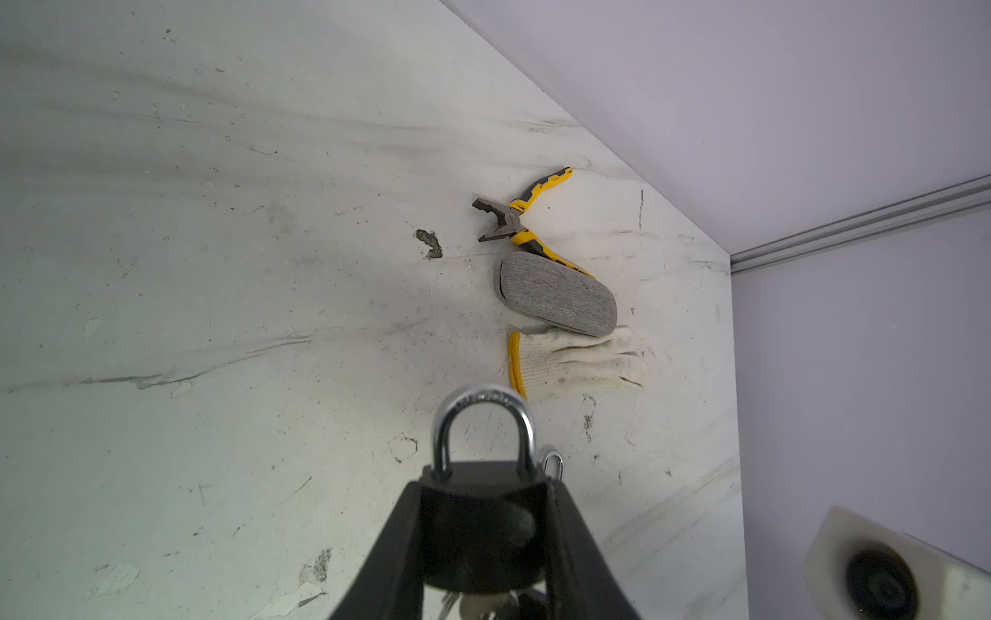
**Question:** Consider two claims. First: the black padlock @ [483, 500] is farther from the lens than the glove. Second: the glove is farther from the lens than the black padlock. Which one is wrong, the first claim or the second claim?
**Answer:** the first claim

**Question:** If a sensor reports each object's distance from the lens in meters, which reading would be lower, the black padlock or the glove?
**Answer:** the black padlock

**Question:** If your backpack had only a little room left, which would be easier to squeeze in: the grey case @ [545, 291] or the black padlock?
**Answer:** the black padlock

